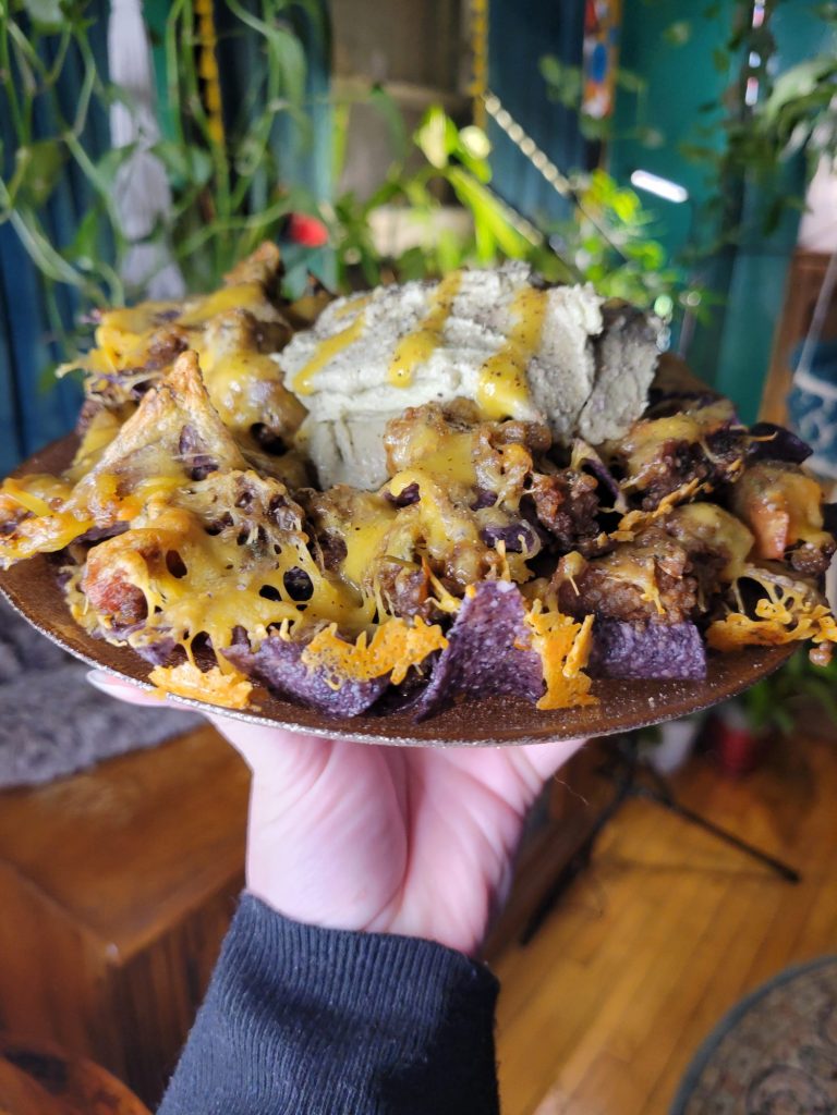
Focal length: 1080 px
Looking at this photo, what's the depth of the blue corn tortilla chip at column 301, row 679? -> 11.7 inches from the camera.
